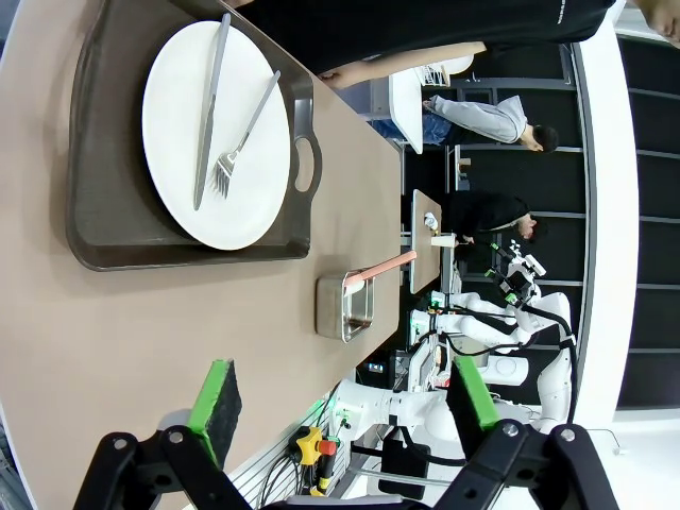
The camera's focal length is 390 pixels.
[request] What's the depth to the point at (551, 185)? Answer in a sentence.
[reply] Along the camera's viewing axis, the point at (551, 185) is 416 centimetres out.
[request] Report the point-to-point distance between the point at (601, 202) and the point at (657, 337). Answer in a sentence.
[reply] The real-world distance between the point at (601, 202) and the point at (657, 337) is approximately 199 centimetres.
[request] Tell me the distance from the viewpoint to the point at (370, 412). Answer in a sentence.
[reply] In this image, the depth of the point at (370, 412) is roughly 111 centimetres.
